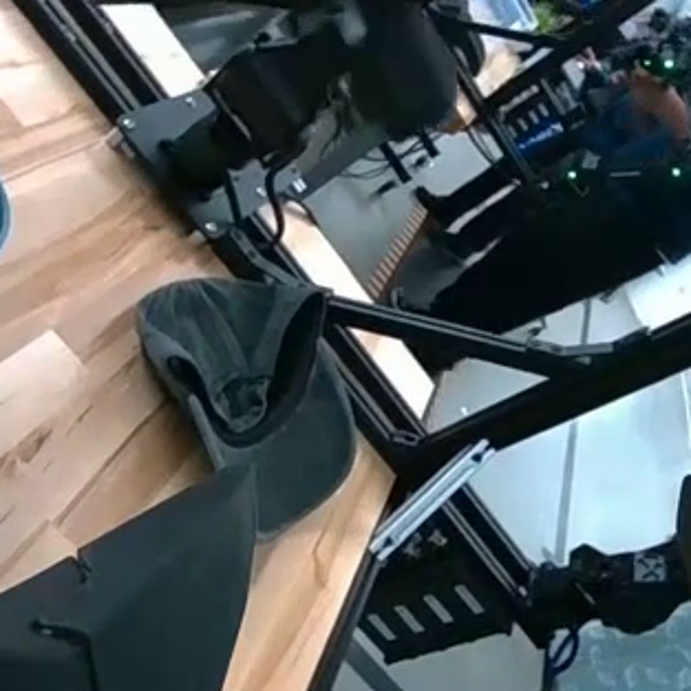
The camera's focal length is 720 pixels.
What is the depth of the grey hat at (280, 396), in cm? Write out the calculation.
Physical size ≈ 21.6 cm
Opposite edges: (205, 279), (337, 486)
Size in pixels = √((337 − 205)² + (486 − 279)²) = 246 px
Depth = focal length × physical size ÷ size in pixels = 720 × 21.6 ÷ 246 = 63.2 cm
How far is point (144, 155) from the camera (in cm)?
62.1
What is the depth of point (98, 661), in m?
0.06
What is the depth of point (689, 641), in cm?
237.8
